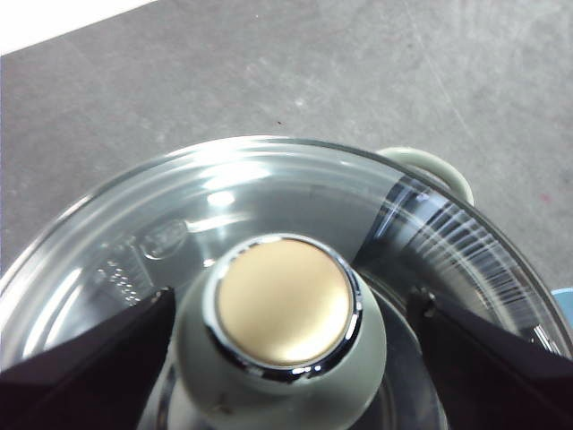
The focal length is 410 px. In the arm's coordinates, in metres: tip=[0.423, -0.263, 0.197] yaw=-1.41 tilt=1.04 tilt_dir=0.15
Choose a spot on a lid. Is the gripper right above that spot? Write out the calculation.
Lid: pixel (269, 193)
Where the gripper would land: (292, 297)
Offset right in the picture ≈ -0.012 m
Offset up in the picture ≈ 0.092 m
Picture right, in the arm's axes = (cos(yaw), sin(yaw)) = (cos(-1.41), sin(-1.41)) = (0.160, -0.987)
Picture up, in the arm's axes = (-sin(yaw), cos(yaw)) = (0.987, 0.160)
Move = offset right × picture right + offset up × picture up = -0.012 × (0.160, -0.987) + 0.092 × (0.987, 0.160) = (0.089, 0.027) m
New position = tip + move = (0.423, -0.263) + (0.089, 0.027) = (0.512, -0.236) m
Length of the move = √(0.089² + 0.027²) = 0.093 m
Lined up (within 0.02 m)? 0.093 ≥ 0.02, so no
